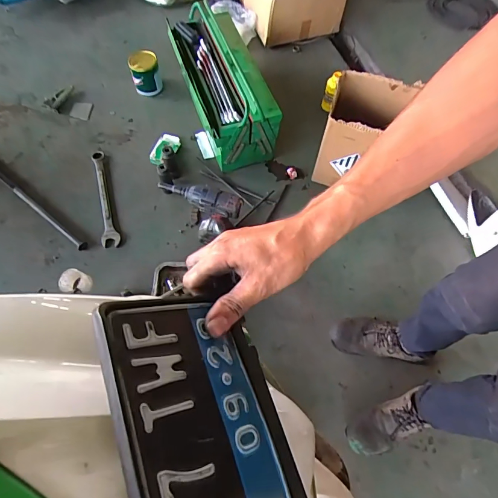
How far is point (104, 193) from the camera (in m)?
1.22
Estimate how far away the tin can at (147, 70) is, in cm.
137.5
